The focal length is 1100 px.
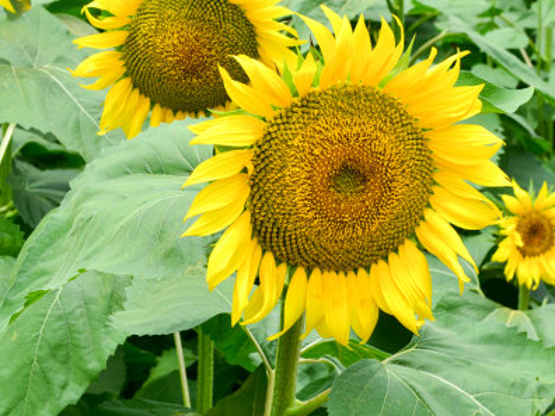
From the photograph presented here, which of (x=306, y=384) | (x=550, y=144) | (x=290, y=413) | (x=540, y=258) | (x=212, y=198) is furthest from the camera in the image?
(x=550, y=144)

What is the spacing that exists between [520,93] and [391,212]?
359 mm

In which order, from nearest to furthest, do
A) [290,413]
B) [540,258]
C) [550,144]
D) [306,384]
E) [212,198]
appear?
[212,198] < [290,413] < [306,384] < [540,258] < [550,144]

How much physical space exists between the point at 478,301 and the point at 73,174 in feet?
3.42

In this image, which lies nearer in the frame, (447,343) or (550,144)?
(447,343)

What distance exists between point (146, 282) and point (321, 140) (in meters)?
0.55

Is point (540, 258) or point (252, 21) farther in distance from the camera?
point (540, 258)

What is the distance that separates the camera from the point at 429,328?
5.62ft

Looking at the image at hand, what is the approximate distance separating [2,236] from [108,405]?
0.40m

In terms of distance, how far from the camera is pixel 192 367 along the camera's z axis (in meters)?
2.78

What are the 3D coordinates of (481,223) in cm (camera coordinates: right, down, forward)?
(26, 2, 141)

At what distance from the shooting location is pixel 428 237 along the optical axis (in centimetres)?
142

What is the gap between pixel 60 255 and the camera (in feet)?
4.78

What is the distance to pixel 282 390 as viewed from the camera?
1.62 m

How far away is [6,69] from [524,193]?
1304 millimetres

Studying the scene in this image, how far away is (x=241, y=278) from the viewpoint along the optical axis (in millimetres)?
1351

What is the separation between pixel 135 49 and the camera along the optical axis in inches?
68.7

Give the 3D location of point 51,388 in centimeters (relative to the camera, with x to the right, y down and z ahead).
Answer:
(-36, 29, 182)

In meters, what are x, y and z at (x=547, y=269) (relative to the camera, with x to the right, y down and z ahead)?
(0.67, 0.15, 2.69)

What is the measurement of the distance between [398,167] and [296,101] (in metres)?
0.15

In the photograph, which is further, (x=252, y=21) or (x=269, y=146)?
(x=252, y=21)

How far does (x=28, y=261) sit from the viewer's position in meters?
1.48

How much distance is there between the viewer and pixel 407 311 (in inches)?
55.4
